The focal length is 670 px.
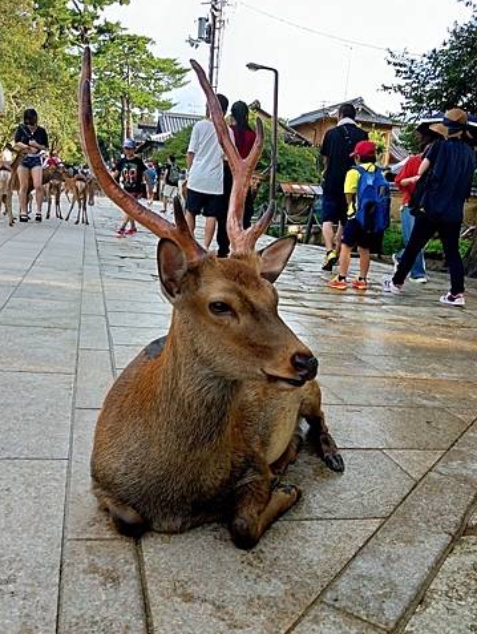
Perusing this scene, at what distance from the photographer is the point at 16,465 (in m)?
2.30

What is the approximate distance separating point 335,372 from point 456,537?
6.25ft

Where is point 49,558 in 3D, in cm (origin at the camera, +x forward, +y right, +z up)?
(179, -51, -65)

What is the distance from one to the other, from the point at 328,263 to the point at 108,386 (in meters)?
6.00

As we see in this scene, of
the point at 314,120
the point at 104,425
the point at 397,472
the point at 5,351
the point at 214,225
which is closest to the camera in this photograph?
the point at 104,425

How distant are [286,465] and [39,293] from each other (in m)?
3.54

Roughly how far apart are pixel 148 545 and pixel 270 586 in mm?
378

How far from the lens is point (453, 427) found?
10.5ft

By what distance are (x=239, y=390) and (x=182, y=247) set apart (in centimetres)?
47

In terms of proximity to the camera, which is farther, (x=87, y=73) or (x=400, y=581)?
(x=87, y=73)

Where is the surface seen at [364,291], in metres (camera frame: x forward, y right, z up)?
(7.52, 1.41, 0.28)

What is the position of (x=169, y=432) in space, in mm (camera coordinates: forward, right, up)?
(1993, -207, -346)

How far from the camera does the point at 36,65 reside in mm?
25847

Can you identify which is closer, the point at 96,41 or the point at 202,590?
the point at 202,590

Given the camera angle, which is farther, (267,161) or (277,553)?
(267,161)

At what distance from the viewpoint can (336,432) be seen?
3.00m

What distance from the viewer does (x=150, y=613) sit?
1610 mm

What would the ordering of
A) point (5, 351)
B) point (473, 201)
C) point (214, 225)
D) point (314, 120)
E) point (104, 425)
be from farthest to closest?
point (314, 120) → point (473, 201) → point (214, 225) → point (5, 351) → point (104, 425)

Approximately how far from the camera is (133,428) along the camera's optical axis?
2.08 meters

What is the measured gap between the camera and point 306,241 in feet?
51.4

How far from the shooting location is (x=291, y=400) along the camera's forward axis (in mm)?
2503

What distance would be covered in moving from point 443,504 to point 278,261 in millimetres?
1018

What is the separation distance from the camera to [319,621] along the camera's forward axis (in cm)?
163
